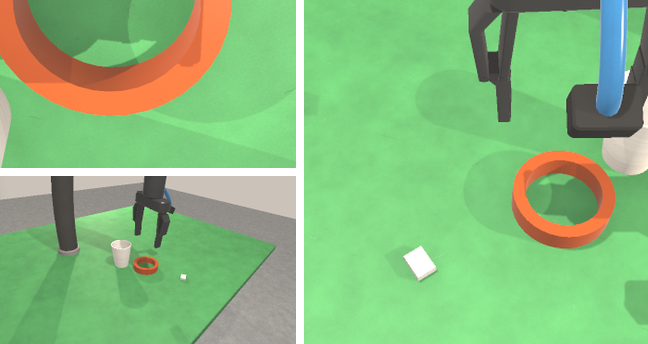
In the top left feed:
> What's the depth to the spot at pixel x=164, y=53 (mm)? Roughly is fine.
238 mm
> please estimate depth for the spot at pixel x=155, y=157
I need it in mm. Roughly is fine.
270 mm
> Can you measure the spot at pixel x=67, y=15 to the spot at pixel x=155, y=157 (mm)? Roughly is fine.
89 mm
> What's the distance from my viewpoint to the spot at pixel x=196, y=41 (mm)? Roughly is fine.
213 mm
